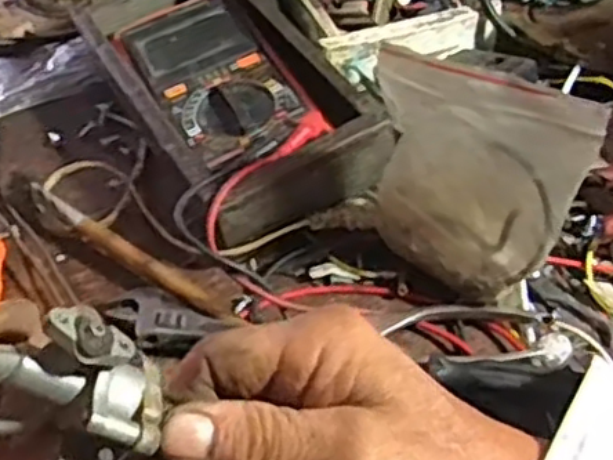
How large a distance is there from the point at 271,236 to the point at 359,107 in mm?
84

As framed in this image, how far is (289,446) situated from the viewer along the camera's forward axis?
0.274m

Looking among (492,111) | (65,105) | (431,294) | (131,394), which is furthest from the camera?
(65,105)

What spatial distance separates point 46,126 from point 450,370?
11.97 inches

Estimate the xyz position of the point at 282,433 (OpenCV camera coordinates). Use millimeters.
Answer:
(-7, 64, 276)

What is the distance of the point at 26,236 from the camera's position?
48.2 centimetres

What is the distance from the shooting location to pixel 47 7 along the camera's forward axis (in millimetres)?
634

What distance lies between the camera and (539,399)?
15.07 inches

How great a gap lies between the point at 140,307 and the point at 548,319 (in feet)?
0.684

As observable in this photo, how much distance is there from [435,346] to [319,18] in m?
0.246

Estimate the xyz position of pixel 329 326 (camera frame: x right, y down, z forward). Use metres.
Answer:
(0.008, 0.032, 0.289)

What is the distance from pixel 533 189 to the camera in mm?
390

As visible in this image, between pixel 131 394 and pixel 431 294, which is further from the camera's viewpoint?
pixel 431 294

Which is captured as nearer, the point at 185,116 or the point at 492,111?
the point at 492,111

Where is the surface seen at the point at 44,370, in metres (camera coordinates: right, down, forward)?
(-0.074, 0.040, 0.257)

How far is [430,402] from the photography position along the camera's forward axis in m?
0.288

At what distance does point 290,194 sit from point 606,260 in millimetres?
180

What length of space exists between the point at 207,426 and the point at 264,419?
0.058 ft

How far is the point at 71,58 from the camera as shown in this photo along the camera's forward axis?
1.929ft

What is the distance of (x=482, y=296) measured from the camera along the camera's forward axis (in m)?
0.429

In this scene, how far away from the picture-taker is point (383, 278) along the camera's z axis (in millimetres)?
458

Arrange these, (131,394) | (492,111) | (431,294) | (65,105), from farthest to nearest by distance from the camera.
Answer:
(65,105), (431,294), (492,111), (131,394)
